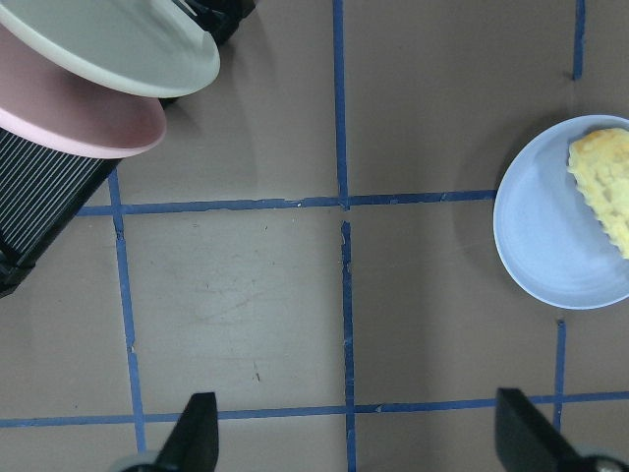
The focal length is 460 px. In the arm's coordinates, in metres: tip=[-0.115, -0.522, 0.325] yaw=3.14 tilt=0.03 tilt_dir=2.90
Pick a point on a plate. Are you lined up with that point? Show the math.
Plate: at (549, 237)
Where the gripper would land: (322, 253)
Gap right in the image ~ 0.245 m
Gap up in the image ~ 0.012 m
Image right, in the arm's axes = (cos(yaw), sin(yaw)) = (cos(3.14), sin(3.14)) = (-1.000, 0.002)
Image up, in the arm's axes = (-sin(yaw), cos(yaw)) = (-0.002, -1.000)
Move = gap right * image right + gap up * image up = 0.245 * (-1.000, 0.002) + 0.012 * (-0.002, -1.000) = (-0.245, -0.012) m
Target = tip + move = (-0.115, -0.522) + (-0.245, -0.012) = (-0.360, -0.534) m
Length of the move = sqrt((-0.245)**2 + (-0.012)**2) = 0.245 m
Lined up (within 0.02 m)? 0.245 >= 0.02, so no
